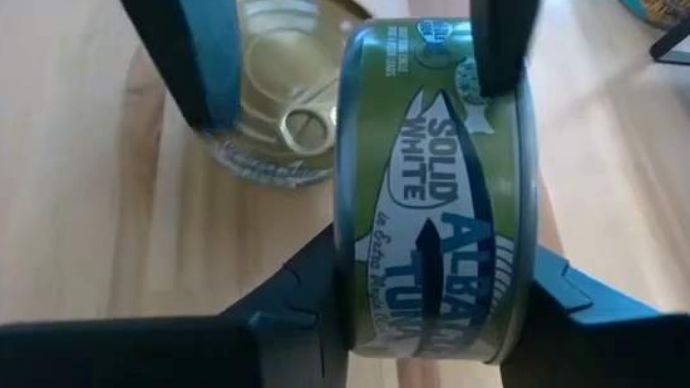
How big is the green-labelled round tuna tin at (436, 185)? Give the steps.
Physical span: about 6.8 cm
Edge pixels: (436, 19), (436, 358)
Span in the image = 358 - 19 = 339 px
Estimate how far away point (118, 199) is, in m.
0.149
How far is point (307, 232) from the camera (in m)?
0.163
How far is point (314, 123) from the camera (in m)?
0.144
